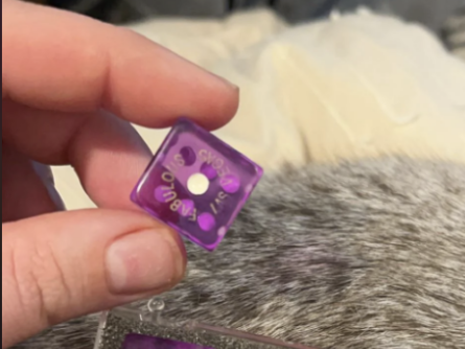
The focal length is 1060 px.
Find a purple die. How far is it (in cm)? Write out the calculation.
Location: (195, 184)
Edges: (159, 148), (233, 220)
Size in the image = √((233 − 159)² + (220 − 148)²) = 103 px
Actual size ≈ 1.5 cm
Depth = focal length × actual size ÷ size in the image = 1060 × 1.5 ÷ 103 = 15.4 cm
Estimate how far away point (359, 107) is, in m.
0.246
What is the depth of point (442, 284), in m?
0.194
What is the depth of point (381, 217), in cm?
20.2
